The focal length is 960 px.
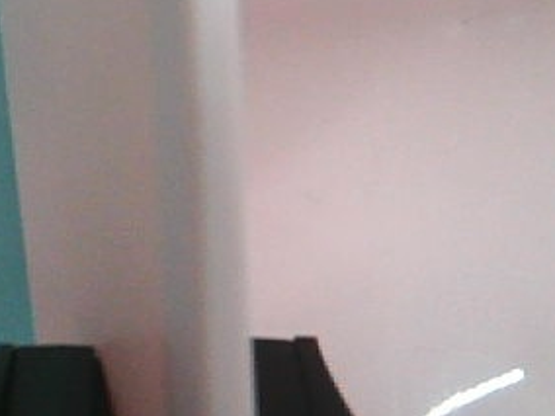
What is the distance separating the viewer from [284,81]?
0.692ft

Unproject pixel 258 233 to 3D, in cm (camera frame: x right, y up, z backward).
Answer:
(-0.4, -0.5, -20.8)

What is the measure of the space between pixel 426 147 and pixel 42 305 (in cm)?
9.4

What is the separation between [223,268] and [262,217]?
0.124 m

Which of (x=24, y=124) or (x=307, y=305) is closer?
(x=24, y=124)

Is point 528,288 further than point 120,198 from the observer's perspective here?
Yes

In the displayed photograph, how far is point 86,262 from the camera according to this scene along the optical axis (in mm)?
120

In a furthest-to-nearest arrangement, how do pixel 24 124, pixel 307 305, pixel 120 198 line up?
pixel 307 305
pixel 24 124
pixel 120 198

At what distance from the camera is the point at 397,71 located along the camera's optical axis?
21.9 cm

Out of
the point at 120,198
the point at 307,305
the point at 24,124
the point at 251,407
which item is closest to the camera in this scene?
the point at 251,407

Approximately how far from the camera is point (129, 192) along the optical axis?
105 mm

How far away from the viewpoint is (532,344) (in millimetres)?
225

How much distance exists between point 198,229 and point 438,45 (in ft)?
0.486

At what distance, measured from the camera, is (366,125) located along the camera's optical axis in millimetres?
215

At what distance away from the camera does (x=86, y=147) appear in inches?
4.75

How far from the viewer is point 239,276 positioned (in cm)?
8.6

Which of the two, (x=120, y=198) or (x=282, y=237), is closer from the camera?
(x=120, y=198)

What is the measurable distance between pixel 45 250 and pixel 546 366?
0.121m

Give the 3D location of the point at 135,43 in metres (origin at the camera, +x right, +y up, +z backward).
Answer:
(-0.015, 0.017, -0.100)

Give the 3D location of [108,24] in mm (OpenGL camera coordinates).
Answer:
(-19, 21, -109)

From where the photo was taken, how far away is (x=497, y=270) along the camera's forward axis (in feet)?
0.732

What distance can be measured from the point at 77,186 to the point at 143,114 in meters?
0.029

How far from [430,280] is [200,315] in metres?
0.139
